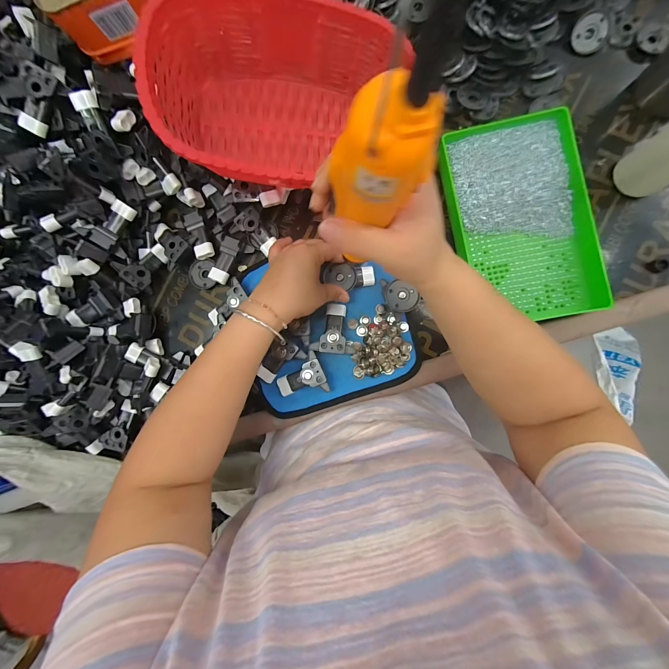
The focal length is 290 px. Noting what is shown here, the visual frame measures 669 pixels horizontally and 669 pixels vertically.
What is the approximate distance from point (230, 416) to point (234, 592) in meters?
0.135

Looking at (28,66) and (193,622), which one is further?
(28,66)

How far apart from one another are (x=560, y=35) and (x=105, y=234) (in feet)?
2.103

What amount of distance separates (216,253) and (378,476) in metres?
0.341

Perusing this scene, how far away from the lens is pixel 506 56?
359 mm

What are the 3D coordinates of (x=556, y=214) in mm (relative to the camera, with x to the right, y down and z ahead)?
(270, -145, 349)

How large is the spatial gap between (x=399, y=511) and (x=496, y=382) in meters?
0.135

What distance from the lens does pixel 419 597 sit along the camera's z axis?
6.95 inches

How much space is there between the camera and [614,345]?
32.10 inches

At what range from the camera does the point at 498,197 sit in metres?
0.351

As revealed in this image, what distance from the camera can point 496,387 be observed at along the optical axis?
25.5 cm

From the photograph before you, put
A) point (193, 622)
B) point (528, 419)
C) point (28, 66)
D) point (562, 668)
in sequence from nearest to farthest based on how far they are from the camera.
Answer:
1. point (562, 668)
2. point (193, 622)
3. point (528, 419)
4. point (28, 66)

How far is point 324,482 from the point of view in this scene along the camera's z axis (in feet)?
0.858

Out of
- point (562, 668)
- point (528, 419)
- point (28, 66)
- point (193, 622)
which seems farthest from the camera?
point (28, 66)

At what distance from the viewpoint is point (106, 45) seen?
32.3cm

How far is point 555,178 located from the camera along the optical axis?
0.343m

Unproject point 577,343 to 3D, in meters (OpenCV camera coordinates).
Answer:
(0.459, 0.017, 0.542)

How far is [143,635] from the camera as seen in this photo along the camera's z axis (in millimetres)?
171

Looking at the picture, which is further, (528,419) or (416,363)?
(416,363)

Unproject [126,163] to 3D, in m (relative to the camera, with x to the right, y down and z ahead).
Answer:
(-0.259, -0.212, 0.357)

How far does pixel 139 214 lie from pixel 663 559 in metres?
0.569

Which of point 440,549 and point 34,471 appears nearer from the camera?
point 440,549

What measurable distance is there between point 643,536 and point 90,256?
1.875 feet
